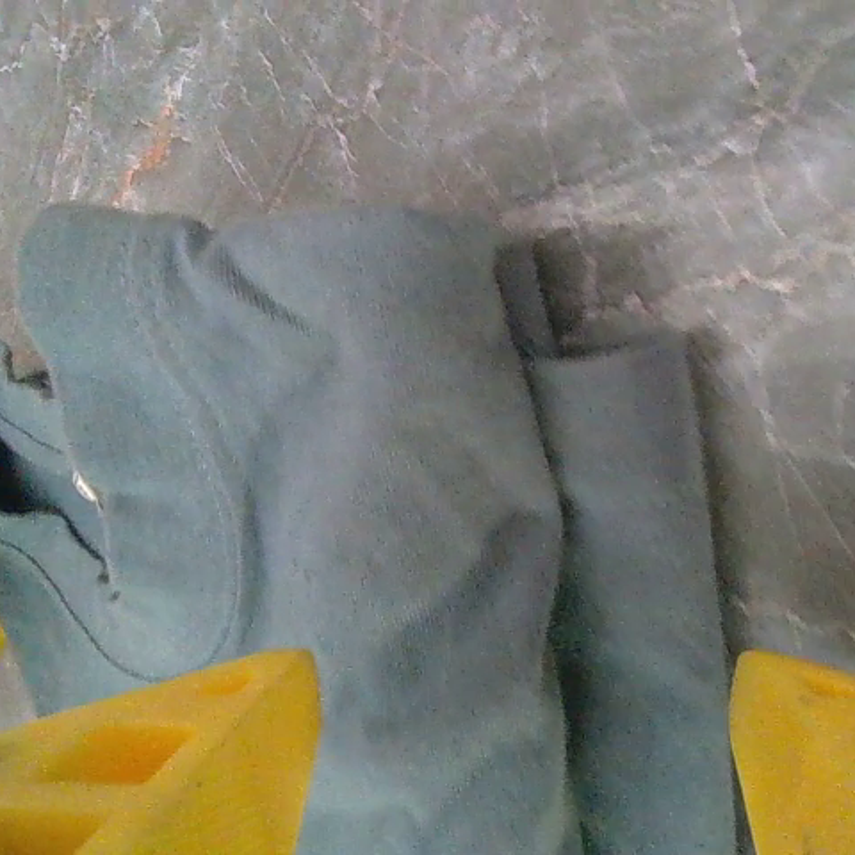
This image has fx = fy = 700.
offset to the cloth at 312,431, gripper frame = 32 mm left, 26 mm up and 24 mm forward
